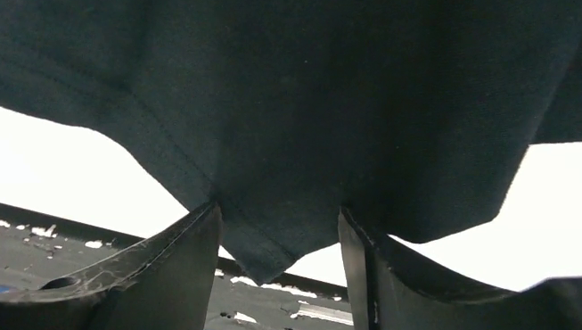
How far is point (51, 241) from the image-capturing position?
18.1 centimetres

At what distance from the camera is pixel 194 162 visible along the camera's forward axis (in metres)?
0.136

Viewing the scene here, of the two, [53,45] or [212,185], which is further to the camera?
[212,185]

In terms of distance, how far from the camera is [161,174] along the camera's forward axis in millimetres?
140

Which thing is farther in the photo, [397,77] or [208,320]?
[208,320]

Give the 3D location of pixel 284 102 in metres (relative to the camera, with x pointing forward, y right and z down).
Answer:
(0.115, -0.002, -0.019)

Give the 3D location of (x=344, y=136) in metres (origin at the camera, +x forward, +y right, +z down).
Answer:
(0.121, 0.017, -0.009)

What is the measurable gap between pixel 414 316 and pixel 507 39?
0.069m

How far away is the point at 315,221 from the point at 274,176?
0.027m

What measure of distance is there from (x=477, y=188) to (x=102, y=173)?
0.442 feet

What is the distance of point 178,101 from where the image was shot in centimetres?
12.0

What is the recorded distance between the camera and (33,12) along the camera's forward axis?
10.1cm

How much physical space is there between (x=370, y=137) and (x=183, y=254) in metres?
0.065

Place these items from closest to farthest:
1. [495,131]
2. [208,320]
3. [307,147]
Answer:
[495,131] → [307,147] → [208,320]

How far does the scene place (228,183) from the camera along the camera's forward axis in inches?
5.48

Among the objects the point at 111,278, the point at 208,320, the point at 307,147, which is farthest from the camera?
the point at 208,320

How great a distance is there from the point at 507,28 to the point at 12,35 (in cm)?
12.9

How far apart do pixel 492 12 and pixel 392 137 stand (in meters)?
0.043

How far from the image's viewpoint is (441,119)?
107 mm

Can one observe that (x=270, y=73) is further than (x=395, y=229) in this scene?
No

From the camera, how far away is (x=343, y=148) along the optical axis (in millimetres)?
124

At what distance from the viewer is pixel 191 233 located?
0.368 feet

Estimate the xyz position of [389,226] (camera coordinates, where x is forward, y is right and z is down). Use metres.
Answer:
(0.135, 0.035, 0.022)
